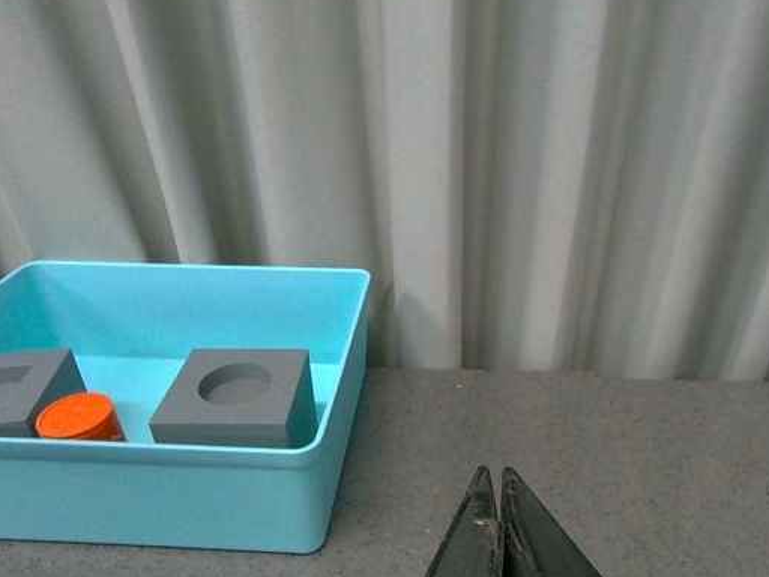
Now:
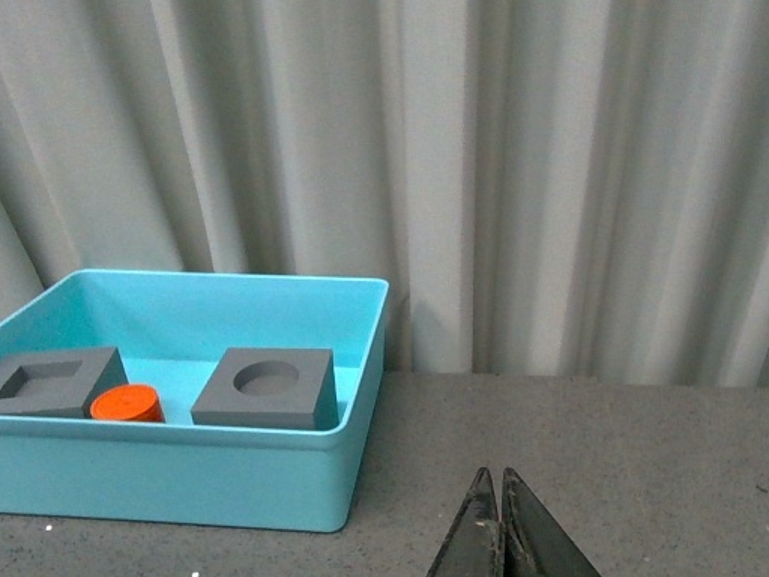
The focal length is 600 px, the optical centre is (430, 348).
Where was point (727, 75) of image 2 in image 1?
[741, 44]
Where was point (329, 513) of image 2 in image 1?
[306, 532]
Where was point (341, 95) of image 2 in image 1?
[315, 67]
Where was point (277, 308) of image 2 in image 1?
[249, 302]
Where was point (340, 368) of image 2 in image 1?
[318, 366]
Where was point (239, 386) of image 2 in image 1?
[204, 394]
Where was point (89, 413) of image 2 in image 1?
[34, 428]
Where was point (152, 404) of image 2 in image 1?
[106, 416]
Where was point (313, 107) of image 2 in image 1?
[283, 80]
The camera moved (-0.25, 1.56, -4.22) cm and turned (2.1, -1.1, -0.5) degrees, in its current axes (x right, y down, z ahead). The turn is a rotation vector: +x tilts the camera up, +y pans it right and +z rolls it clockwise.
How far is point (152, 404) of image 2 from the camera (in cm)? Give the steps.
Match in image 1: (106, 416)
Lens distortion: small
Without the rotation = (106, 416) rotated by (-2.1, 1.1, 0.5) degrees = (119, 435)
Disparity in x = 119 - 152 = -33 px
Pixels from centre = 119 - 430 = -311 px
Depth = (focal length * move right - pixels from centre * move ahead) / disparity = (600 * (-0.25) - (-311) * (-4.22)) / (-33) = (-150 - 1312.42) / (-33) = -1462.42 / (-33) = 44.3 cm
